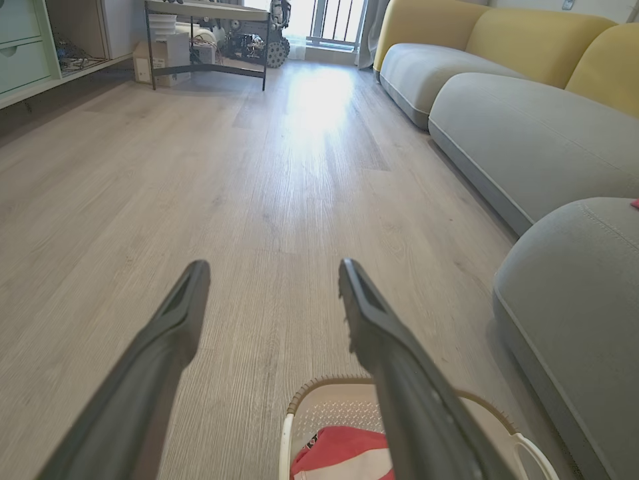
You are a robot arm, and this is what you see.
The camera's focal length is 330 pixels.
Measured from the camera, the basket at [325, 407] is 0.46 m away.
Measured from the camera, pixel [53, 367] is 0.52 m away.
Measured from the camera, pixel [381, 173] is 1.37 m away.
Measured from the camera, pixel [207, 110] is 1.72 m away.
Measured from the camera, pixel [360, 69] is 3.35 m away.
